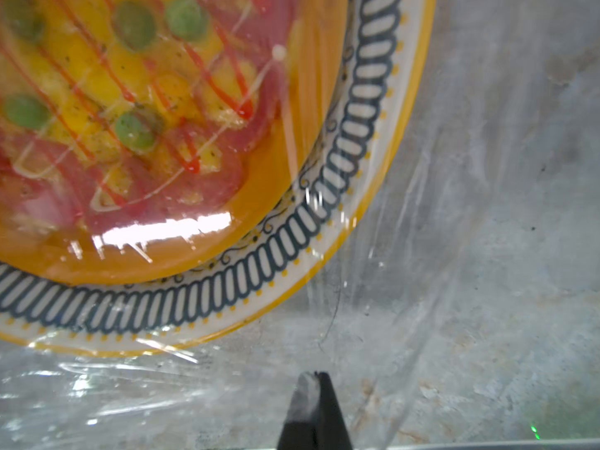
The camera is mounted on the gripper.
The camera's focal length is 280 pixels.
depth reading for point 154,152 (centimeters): 11.0
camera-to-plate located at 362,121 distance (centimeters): 9.6
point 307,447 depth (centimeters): 6.3
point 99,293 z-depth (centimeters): 12.8
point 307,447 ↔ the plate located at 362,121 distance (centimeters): 9.0
